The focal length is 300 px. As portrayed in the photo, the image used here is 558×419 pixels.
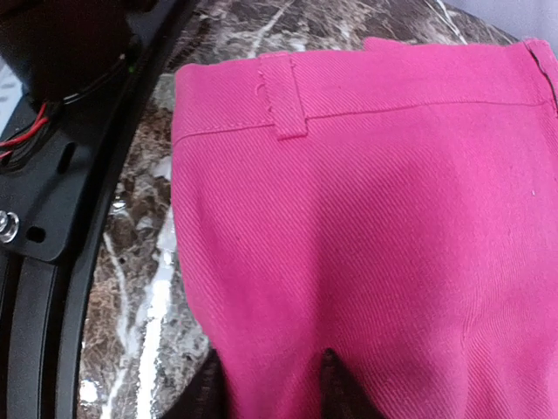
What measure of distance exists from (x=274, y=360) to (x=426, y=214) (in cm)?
6.8

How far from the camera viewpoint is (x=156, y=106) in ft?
0.42

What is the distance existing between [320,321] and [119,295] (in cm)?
7.5

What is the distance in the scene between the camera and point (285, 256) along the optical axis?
3.51 inches

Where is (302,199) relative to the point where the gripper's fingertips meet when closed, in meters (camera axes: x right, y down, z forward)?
(0.009, -0.055, 0.001)

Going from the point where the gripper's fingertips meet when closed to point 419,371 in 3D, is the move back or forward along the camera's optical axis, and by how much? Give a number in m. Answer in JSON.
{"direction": "back", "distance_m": 0.019}

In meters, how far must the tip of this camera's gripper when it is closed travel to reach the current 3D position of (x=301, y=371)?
0.02

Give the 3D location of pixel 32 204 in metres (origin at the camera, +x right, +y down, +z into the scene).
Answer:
(-0.103, -0.002, 0.101)

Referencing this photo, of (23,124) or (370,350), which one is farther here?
(23,124)

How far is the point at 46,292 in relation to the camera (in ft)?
0.32

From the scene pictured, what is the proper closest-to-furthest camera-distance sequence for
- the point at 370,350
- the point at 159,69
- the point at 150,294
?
1. the point at 370,350
2. the point at 150,294
3. the point at 159,69

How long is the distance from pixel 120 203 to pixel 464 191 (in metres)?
0.14

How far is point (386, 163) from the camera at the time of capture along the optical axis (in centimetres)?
9.6

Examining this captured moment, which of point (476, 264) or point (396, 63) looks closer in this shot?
point (476, 264)

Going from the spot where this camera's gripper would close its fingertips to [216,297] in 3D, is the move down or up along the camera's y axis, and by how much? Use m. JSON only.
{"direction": "up", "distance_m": 0.026}

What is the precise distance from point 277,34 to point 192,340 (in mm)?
161

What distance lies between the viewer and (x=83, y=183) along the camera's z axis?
105 mm

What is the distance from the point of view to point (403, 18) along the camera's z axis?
0.565 feet

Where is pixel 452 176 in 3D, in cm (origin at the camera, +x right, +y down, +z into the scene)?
(6.7, -1.2, 9.6)

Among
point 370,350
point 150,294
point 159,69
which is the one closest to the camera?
point 370,350

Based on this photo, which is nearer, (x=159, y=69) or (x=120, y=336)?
(x=120, y=336)

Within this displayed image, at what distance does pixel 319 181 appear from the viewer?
0.315ft

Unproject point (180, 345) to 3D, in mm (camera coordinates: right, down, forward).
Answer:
(-33, 49, 98)

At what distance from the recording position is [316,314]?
8.5 cm

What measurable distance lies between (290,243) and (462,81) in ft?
0.39

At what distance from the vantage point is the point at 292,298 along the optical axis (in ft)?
0.28

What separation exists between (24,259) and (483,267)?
7.33 inches
